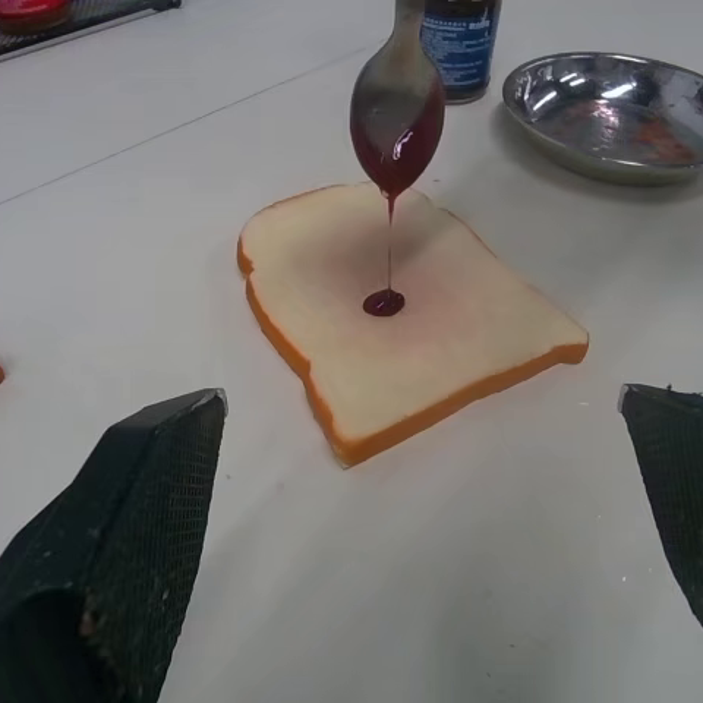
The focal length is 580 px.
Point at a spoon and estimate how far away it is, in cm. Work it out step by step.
Pixel: (397, 110)
Opposite edges: (350, 114), (444, 114)
Span in the image = 444 - 350 = 94 px
Real span ≈ 2.8 cm
Depth = focal length * real span / span in the image = 580 * 2.8 / 94 = 17.3 cm
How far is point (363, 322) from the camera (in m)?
0.22
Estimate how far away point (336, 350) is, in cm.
21.1
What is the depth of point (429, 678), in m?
0.15
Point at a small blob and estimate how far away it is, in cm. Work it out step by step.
Pixel: (382, 305)
Opposite edges: (363, 309), (404, 297)
Span in the image = sqrt((404 - 363)^2 + (309 - 297)^2) = 43 px
Real span ≈ 1.7 cm
Depth = focal length * real span / span in the image = 580 * 1.7 / 43 = 22.9 cm
